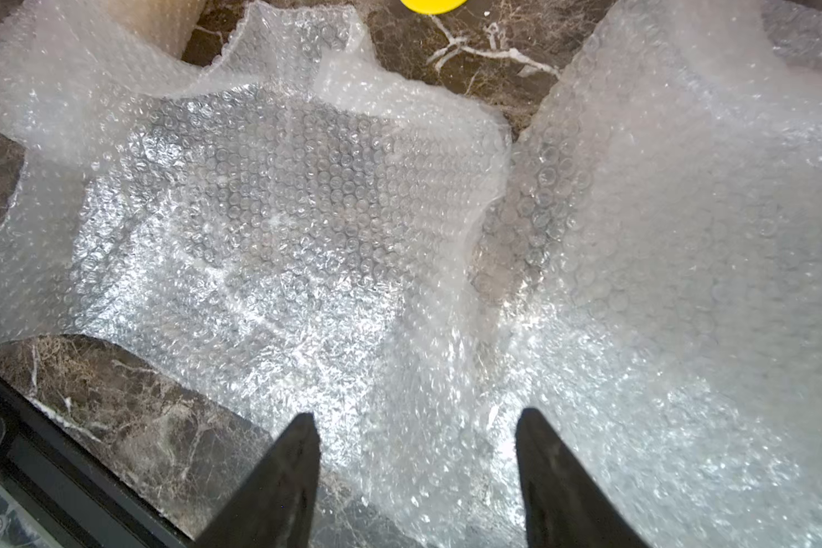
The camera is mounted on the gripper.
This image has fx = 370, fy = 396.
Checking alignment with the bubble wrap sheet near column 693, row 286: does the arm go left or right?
Right.
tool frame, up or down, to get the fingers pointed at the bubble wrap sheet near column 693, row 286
Down.
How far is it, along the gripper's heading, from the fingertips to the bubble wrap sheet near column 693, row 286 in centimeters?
11.7 cm.
